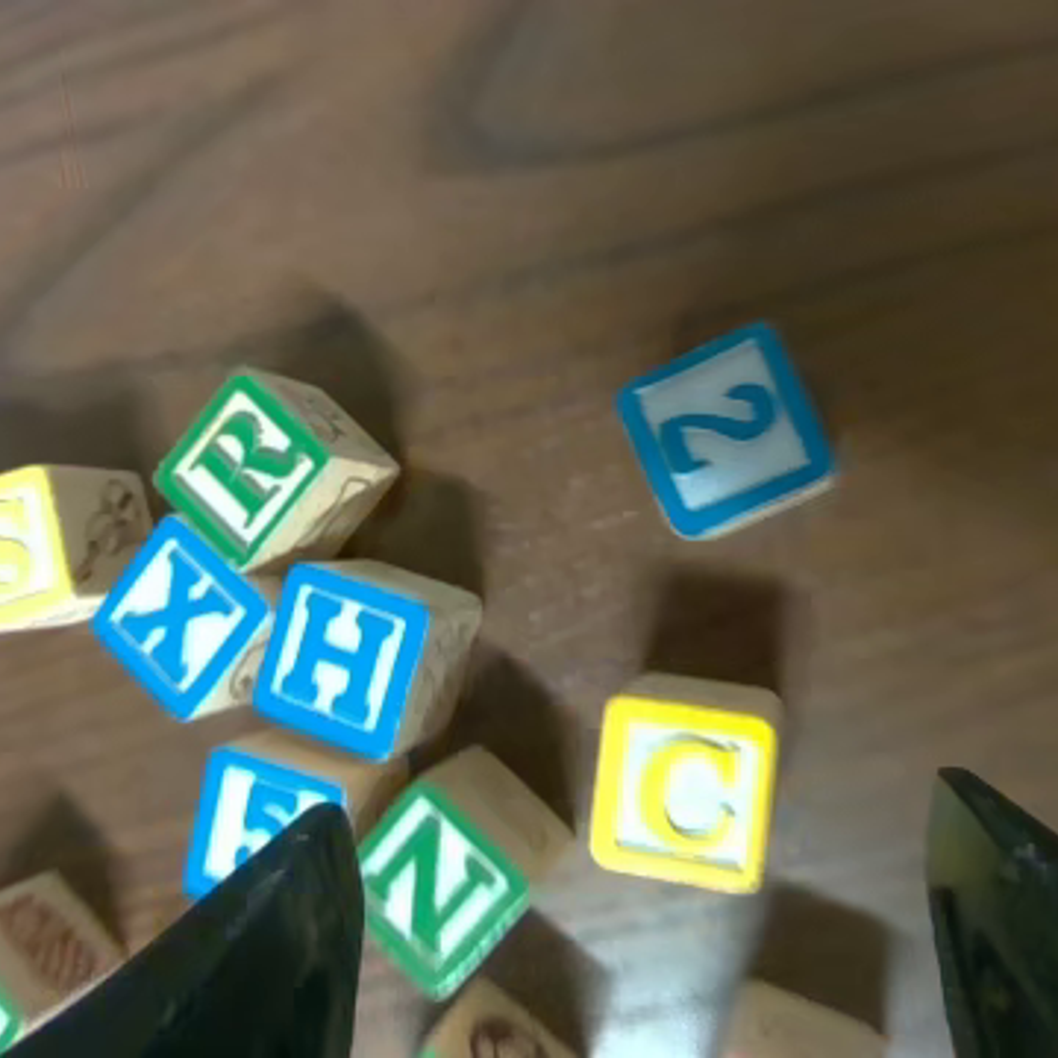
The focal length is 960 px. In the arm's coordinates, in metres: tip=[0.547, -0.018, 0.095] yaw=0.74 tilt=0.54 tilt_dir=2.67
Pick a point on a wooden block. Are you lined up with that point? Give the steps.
Wooden block: at (692, 745)
Spot straight below the gripper: (700, 759)
Offset right in the picture ~ -0.002 m
Offset up in the picture ~ 0.003 m
Picture right, in the arm's axes = (cos(yaw), sin(yaw)) = (cos(0.74), sin(0.74)) = (0.738, 0.674)
Picture up, in the arm's axes = (-sin(yaw), cos(yaw)) = (-0.674, 0.738)
Move = offset right * picture right + offset up * picture up = -0.002 * (0.738, 0.674) + 0.003 * (-0.674, 0.738) = (-0.003, 0.001) m
New position = tip + move = (0.547, -0.018) + (-0.003, 0.001) = (0.544, -0.017) m
Length of the move = sqrt((-0.003)**2 + 0.001**2) = 0.003 m
Lined up (within 0.02 m)? 0.003 < 0.02, so yes
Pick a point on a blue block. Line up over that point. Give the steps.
Blue block: at (718, 412)
Spot straight below the gripper: (700, 759)
Offset right in the picture ~ 0.004 m
Offset up in the picture ~ 0.060 m
Picture right, in the arm's axes = (cos(yaw), sin(yaw)) = (cos(0.74), sin(0.74)) = (0.738, 0.674)
Picture up, in the arm's axes = (-sin(yaw), cos(yaw)) = (-0.674, 0.738)
Move = offset right * picture right + offset up * picture up = 0.004 * (0.738, 0.674) + 0.060 * (-0.674, 0.738) = (-0.037, 0.047) m
New position = tip + move = (0.547, -0.018) + (-0.037, 0.047) = (0.510, 0.029) m
Length of the move = sqrt((-0.037)**2 + 0.047**2) = 0.060 m
Lined up to begin with (within 0.02 m)? 0.060 >= 0.02, so no
